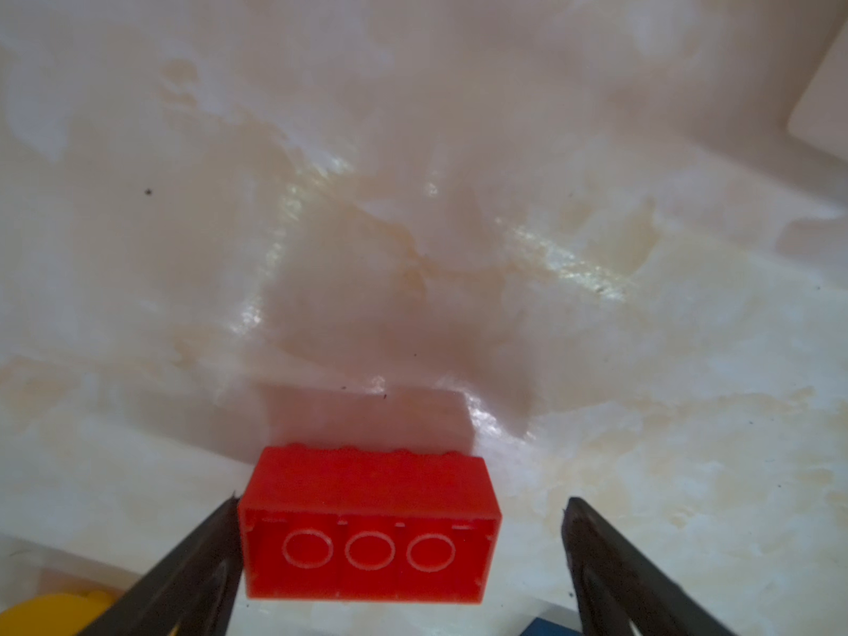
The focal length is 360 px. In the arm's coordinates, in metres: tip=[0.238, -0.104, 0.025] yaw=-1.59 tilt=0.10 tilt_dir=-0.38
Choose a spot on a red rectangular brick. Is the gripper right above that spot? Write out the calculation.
Red rectangular brick: pixel (369, 529)
Where the gripper would land: (402, 517)
Offset right in the image ≈ -0.008 m
Offset up in the image ≈ 0.000 m
Image right, in the arm's axes = (cos(yaw), sin(yaw)) = (cos(-1.59), sin(-1.59)) = (-0.019, -1.000)
Image up, in the arm's axes = (-sin(yaw), cos(yaw)) = (1.000, -0.019)
Move = offset right · image right + offset up · image up = -0.008 · (-0.019, -1.000) + 0.000 · (1.000, -0.019) = (0.000, 0.008) m
Target = tip + move = (0.238, -0.104) + (0.000, 0.008) = (0.238, -0.096) m
Length of the move = √(0.000² + 0.008²) = 0.008 m
Lined up (within 0.02 m)? 0.008 < 0.02, so yes
